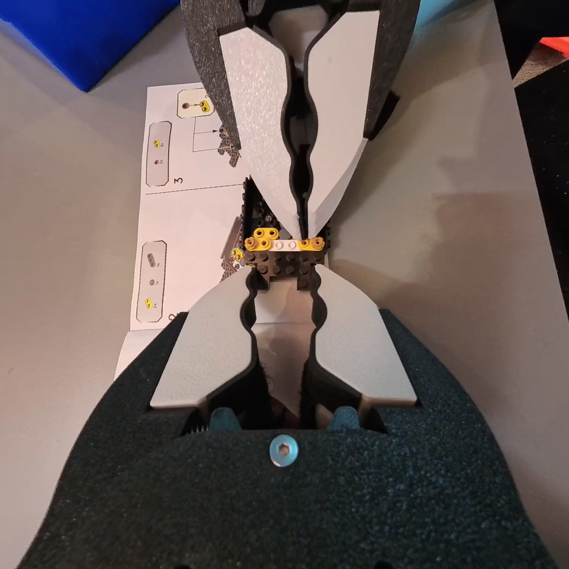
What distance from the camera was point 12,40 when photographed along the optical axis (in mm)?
219

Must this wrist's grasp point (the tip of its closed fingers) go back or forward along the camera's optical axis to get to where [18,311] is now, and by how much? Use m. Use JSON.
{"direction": "forward", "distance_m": 0.018}

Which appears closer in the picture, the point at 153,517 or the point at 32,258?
the point at 153,517

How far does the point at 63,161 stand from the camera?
0.19 metres

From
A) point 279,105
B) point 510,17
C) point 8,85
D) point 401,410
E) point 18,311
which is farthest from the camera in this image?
point 510,17

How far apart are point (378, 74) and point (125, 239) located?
17.4 centimetres

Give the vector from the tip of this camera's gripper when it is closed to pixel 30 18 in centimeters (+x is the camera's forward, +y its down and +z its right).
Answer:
(0.7, -16.1, -16.1)

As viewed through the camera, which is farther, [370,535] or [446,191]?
[446,191]

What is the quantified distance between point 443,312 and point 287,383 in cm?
10.0

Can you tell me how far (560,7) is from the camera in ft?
0.71

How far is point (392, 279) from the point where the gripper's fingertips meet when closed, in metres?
0.07

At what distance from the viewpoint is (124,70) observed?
7.88 inches

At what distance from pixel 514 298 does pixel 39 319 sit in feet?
0.98

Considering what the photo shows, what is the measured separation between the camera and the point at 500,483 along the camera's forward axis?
0.157 feet

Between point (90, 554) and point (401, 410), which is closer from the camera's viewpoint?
point (90, 554)

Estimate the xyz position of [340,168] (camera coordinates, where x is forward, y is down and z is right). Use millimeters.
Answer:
(114, -56, 27)

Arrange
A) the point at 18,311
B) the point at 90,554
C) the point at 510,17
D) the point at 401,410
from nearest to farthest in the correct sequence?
the point at 90,554, the point at 401,410, the point at 18,311, the point at 510,17

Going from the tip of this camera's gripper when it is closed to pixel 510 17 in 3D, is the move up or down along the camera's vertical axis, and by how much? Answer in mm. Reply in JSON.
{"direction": "up", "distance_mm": 249}

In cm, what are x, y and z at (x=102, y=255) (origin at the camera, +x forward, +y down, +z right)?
(16.7, -2.1, -12.7)

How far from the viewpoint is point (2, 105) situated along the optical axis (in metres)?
0.20

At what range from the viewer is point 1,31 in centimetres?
22.2

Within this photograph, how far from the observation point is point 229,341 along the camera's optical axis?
81mm

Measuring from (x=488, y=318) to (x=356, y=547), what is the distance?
14.7cm

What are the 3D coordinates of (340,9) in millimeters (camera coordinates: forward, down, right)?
(94, -109, 22)

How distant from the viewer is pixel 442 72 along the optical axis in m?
0.17

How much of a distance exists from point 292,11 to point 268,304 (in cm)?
13.8

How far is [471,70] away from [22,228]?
346 mm
